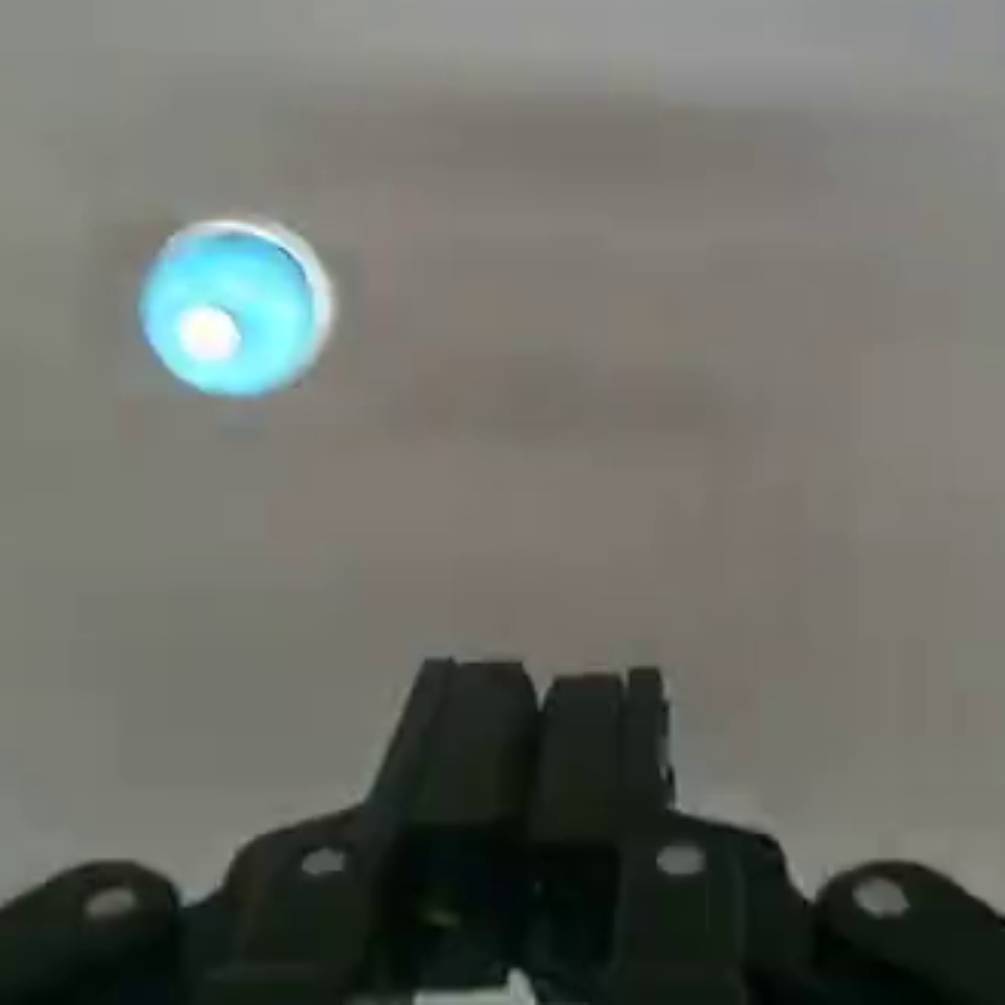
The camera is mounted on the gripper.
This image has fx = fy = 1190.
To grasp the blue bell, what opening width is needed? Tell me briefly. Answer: I'd put it at 6.5 centimeters.
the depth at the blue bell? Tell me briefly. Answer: That's 39.9 centimeters.
